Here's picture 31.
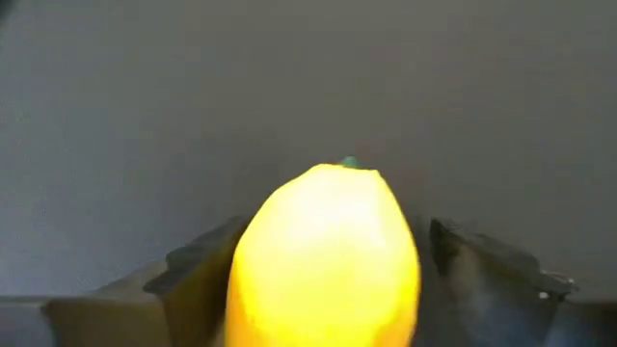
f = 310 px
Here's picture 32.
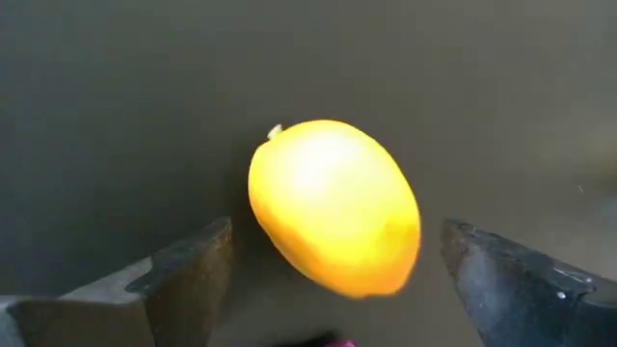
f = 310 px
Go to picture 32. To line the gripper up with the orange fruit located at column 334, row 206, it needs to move 0.003 meters left.
